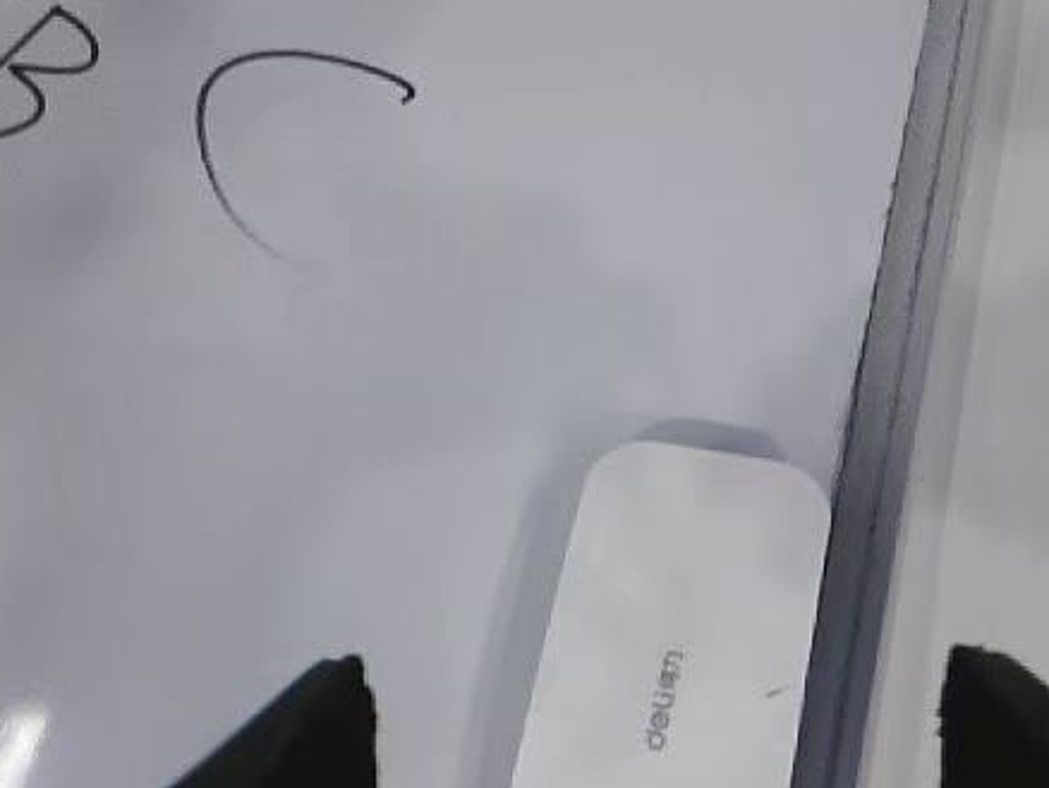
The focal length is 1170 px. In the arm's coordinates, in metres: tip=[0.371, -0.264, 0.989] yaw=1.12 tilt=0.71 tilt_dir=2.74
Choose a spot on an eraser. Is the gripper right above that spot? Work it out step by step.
Eraser: pixel (657, 755)
Going straight down, the gripper lands at: (670, 778)
Error right in the image ≈ -0.003 m
Error up in the image ≈ 0.005 m
Image right, in the arm's axes = (cos(yaw), sin(yaw)) = (cos(1.12), sin(1.12)) = (0.436, 0.900)
Image up, in the arm's axes = (-sin(yaw), cos(yaw)) = (-0.900, 0.436)
Move = error right * image right + error up * image up = -0.003 * (0.436, 0.900) + 0.005 * (-0.900, 0.436) = (-0.006, -0.001) m
Target = tip + move = (0.371, -0.264) + (-0.006, -0.001) = (0.365, -0.265) m
Length of the move = sqrt((-0.006)^2 + (-0.001)^2) = 0.006 m
Lined up (within 0.02 m)? 0.006 < 0.02, so yes
